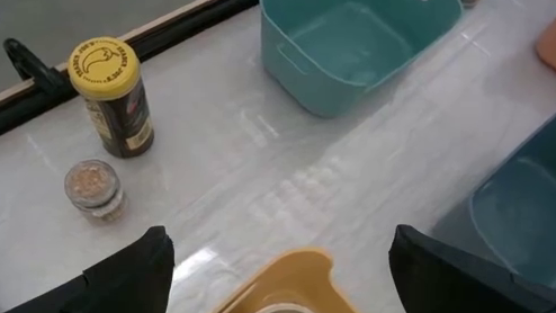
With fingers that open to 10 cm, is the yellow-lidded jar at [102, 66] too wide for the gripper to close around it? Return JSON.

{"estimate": false}

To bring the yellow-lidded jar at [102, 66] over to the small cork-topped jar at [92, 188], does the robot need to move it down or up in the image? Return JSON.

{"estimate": "down"}

